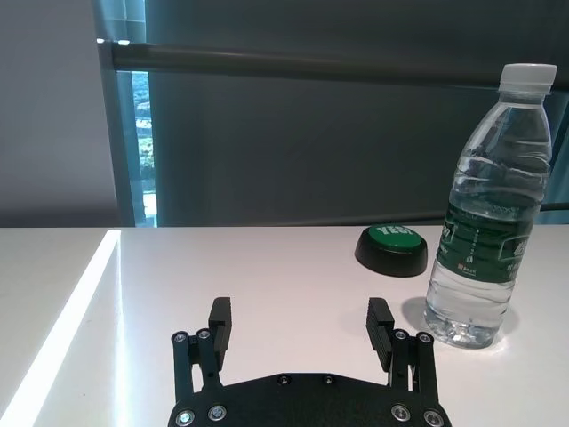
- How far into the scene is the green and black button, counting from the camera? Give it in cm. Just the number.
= 39.8
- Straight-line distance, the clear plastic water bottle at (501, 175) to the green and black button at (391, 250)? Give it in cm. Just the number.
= 16.9
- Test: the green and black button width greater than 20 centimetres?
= No.
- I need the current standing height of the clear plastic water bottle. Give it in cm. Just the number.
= 22.1
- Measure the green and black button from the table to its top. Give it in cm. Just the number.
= 4.2
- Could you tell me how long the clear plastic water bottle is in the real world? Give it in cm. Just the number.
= 22.5
